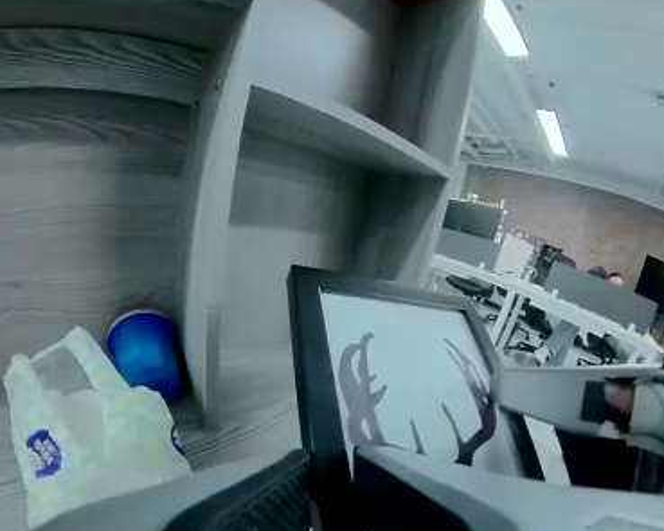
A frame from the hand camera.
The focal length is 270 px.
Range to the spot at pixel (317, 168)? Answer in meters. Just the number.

0.351

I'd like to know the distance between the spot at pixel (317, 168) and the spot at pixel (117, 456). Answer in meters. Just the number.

0.349

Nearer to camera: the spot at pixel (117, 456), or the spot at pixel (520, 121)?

spot at pixel (117, 456)

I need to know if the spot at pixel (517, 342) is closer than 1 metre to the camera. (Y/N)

N

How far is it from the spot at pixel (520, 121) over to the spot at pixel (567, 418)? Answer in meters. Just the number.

4.423

